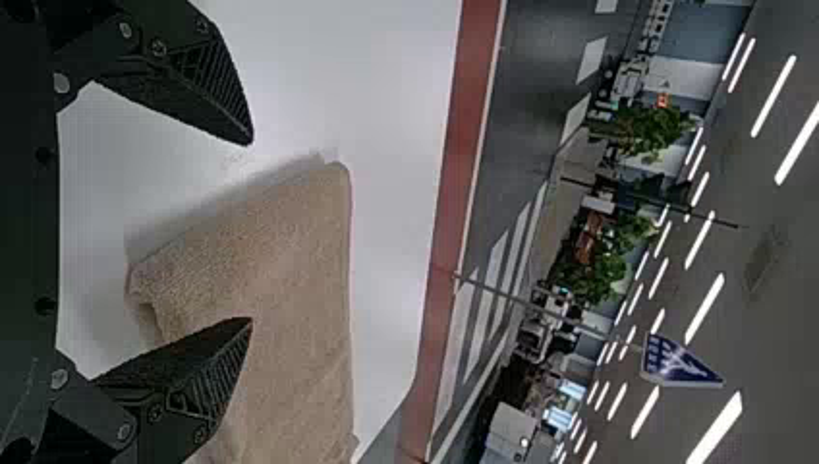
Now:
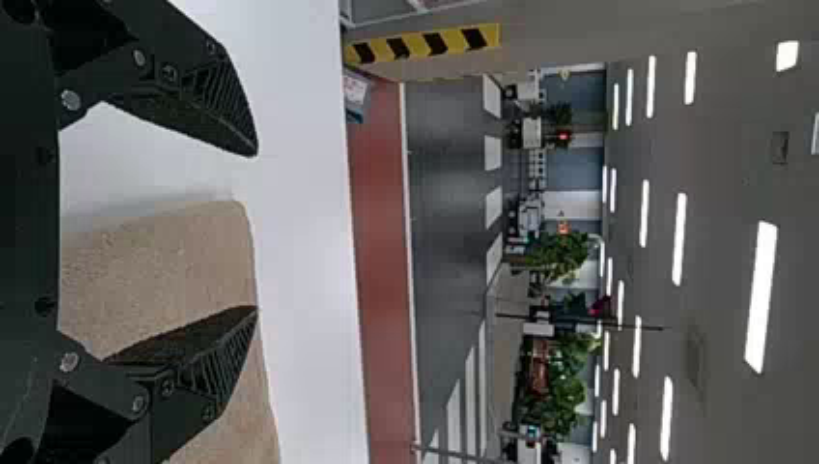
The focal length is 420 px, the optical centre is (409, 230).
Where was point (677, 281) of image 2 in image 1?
[779, 180]
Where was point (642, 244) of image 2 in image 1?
[752, 134]
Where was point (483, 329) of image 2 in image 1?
[544, 190]
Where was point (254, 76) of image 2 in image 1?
out of view
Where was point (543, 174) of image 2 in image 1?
[660, 34]
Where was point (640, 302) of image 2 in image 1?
[722, 196]
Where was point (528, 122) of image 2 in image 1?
out of view
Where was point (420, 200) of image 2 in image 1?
[514, 28]
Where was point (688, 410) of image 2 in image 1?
[731, 308]
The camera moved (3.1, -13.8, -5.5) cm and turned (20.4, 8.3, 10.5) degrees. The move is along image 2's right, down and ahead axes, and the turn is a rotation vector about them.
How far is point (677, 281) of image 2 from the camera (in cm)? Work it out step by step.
In image 1: (779, 180)
Lens distortion: small
Without the rotation = (779, 180) rotated by (-20.4, -8.3, -10.5) degrees = (681, 273)
Parallax in y = 273 - 281 = -8 px, too small to triangulate
Depth ≈ 579.4 cm
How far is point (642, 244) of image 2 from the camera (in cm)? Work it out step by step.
In image 1: (752, 134)
Lens distortion: small
Without the rotation = (752, 134) rotated by (-20.4, -8.3, -10.5) degrees = (644, 239)
Parallax in y = 239 - 244 = -5 px, too small to triangulate
Depth ≈ 814.7 cm
